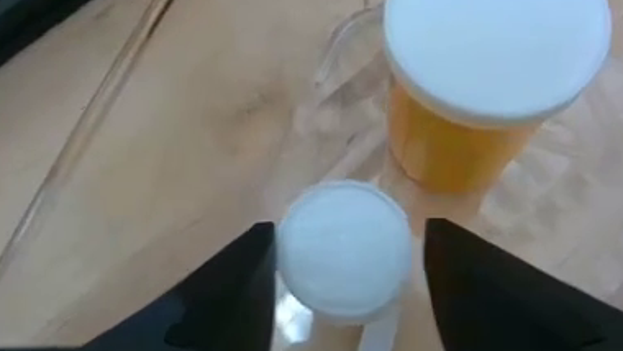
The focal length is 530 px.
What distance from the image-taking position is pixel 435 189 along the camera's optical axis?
0.17 meters

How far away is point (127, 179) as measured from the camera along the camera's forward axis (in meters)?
0.18

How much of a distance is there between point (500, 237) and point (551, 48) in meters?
0.07

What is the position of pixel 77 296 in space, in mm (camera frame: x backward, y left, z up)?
(-175, 77, -40)

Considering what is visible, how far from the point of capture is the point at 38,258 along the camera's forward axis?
0.588ft

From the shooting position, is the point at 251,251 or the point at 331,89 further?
the point at 331,89

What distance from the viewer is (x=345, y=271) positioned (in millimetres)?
106

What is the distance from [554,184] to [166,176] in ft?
0.42

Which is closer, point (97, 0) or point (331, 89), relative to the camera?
point (331, 89)

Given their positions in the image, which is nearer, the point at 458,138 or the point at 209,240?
the point at 458,138

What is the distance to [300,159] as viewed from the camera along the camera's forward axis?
0.18 metres

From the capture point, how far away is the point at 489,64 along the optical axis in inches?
4.30

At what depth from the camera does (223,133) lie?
0.19 m

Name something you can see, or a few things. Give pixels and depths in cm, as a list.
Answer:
- small white-capped bottle (343, 250): 10.7 cm
- larger orange bottle (491, 58): 11.0 cm

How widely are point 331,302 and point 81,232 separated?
11.3 centimetres

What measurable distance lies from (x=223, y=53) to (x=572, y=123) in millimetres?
124

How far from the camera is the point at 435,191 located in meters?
0.17

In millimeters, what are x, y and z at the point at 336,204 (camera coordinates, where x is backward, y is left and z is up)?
(-109, -5, -6)
